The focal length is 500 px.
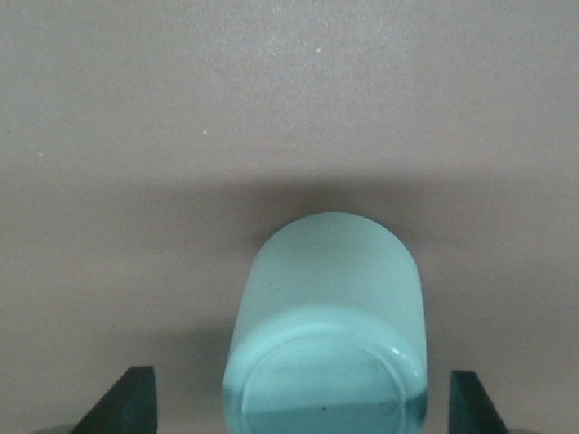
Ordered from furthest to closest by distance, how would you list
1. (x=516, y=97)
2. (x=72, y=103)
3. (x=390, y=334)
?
(x=72, y=103), (x=516, y=97), (x=390, y=334)

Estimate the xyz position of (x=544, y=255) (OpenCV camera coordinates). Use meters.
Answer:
(0.106, 0.016, 0.198)

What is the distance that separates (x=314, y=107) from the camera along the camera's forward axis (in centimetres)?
19.8

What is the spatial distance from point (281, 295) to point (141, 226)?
94 mm

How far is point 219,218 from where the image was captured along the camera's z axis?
21.1 cm

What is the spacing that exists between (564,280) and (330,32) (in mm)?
140

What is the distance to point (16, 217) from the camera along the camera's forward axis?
22.0cm

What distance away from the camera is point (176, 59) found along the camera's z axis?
0.656 ft

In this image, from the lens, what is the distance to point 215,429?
0.230 meters

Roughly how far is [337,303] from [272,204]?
0.271 ft

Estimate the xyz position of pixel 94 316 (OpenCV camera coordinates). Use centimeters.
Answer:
(-8.3, 4.3, 22.6)

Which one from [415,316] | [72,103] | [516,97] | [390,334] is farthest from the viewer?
[72,103]

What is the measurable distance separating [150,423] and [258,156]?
0.103 m

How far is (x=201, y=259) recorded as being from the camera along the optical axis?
0.706ft

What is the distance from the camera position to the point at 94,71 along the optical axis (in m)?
0.205

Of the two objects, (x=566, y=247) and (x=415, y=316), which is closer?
(x=415, y=316)

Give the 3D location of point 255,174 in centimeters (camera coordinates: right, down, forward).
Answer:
(-1.3, -1.7, 20.6)

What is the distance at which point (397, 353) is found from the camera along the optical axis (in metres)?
0.125

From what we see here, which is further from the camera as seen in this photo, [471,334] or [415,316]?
[471,334]

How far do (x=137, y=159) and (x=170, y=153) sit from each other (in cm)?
1.4

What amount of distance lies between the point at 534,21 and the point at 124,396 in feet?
0.623

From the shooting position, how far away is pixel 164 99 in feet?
0.668

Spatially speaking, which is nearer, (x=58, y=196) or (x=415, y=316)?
(x=415, y=316)
